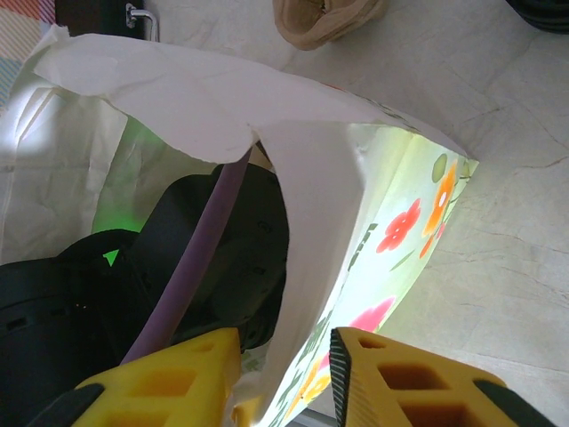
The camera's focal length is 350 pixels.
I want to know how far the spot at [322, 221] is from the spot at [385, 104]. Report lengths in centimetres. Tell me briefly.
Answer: approx 25.9 centimeters
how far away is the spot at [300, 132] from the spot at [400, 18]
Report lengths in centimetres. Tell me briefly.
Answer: roughly 28.1 centimeters
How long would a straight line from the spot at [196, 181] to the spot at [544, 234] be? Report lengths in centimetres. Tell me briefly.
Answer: approx 24.1 centimeters
